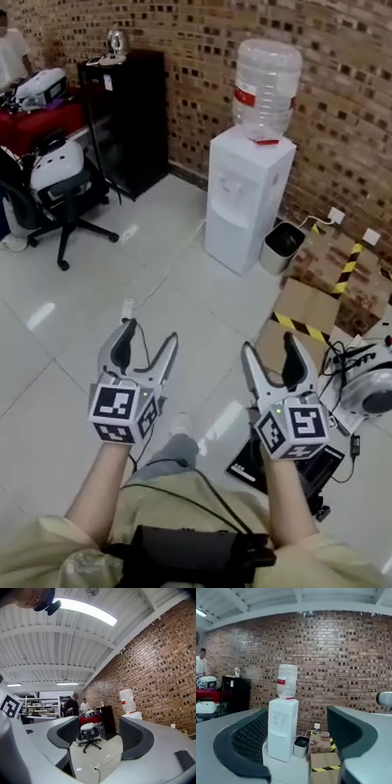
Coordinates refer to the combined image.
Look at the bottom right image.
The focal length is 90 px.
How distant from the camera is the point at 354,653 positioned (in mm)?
1271

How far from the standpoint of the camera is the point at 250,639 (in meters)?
1.75

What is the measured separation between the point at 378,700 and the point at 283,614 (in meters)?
2.08

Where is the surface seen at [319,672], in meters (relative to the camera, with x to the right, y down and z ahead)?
(0.409, -0.213, 1.448)

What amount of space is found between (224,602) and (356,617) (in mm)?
3279

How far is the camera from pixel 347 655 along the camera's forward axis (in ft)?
4.28

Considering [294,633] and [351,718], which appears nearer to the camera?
[351,718]

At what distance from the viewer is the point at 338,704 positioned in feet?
4.65

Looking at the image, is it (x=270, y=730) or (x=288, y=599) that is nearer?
(x=270, y=730)

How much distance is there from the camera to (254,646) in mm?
1724

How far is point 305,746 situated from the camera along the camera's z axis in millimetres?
1312

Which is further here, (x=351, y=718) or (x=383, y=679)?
(x=383, y=679)

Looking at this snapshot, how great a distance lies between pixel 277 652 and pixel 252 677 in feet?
2.40

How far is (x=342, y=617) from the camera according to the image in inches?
48.81

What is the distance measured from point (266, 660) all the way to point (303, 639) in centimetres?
80.5

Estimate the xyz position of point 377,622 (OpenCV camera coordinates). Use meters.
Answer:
(1.606, -1.102, 1.068)

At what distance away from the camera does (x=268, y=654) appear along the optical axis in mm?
1648

